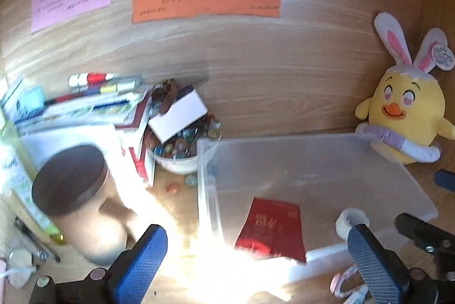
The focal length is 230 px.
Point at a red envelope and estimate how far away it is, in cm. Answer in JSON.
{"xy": [271, 228], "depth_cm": 20.2}
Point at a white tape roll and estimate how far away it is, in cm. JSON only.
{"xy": [352, 219], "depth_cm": 25.5}
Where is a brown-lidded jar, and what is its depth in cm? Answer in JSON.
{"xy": [74, 197], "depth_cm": 13.6}
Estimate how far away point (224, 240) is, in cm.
24.9
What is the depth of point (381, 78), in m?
0.396
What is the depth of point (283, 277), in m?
0.191
